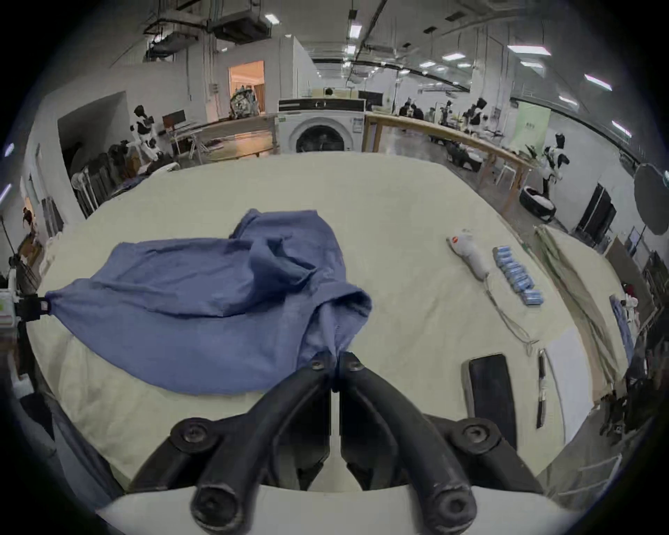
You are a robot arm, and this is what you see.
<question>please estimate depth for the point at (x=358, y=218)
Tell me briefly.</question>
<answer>Estimated at 42.9 cm.</answer>
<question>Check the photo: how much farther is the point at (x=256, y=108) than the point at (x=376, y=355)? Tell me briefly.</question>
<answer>Roughly 94.8 cm farther from the camera.</answer>
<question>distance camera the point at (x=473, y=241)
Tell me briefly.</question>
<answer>Approximately 34.5 cm.</answer>
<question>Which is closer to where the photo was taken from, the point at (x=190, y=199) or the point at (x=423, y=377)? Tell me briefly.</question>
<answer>The nearer one is the point at (x=423, y=377).</answer>
